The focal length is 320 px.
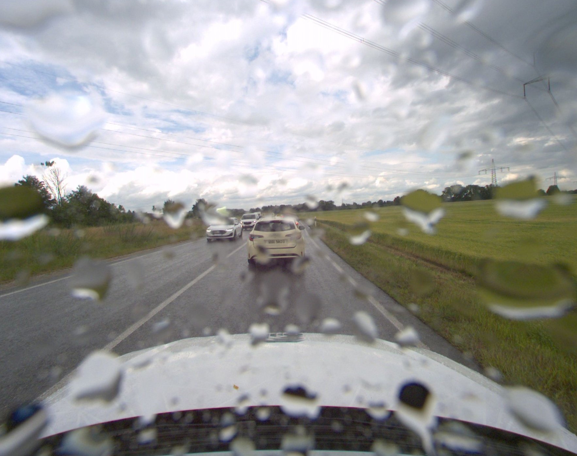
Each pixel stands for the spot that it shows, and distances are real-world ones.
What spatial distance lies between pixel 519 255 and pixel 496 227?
16317 millimetres

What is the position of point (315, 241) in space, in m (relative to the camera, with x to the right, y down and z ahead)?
(1.35, 0.69, 16.63)

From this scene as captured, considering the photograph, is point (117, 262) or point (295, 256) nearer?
point (295, 256)

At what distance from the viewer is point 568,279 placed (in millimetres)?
7328

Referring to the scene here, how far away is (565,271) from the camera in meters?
7.61

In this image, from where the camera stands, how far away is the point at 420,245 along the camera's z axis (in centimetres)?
1460

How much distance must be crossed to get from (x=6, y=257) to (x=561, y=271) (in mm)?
17514

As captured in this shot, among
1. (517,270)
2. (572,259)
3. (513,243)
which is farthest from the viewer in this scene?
(513,243)

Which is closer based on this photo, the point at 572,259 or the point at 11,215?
the point at 572,259

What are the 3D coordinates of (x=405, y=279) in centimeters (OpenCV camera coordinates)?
(257, 111, 727)

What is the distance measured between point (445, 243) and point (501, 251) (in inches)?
113

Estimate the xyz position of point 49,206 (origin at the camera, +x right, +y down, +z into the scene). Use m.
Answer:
(-59.46, -5.21, 75.46)

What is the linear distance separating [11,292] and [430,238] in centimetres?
1678

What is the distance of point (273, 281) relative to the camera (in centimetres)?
881

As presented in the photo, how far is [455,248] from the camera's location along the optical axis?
40.5ft

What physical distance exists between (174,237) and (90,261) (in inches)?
518

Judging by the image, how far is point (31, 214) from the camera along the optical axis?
67.8 m

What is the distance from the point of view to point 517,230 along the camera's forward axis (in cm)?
2083

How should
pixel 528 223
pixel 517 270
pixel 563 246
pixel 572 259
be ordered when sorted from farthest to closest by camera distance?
pixel 528 223 → pixel 563 246 → pixel 572 259 → pixel 517 270

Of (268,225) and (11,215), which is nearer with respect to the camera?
(268,225)

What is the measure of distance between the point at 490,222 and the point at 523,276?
24796 millimetres

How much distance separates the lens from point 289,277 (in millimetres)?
7824

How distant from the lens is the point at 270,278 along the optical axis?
24.6ft
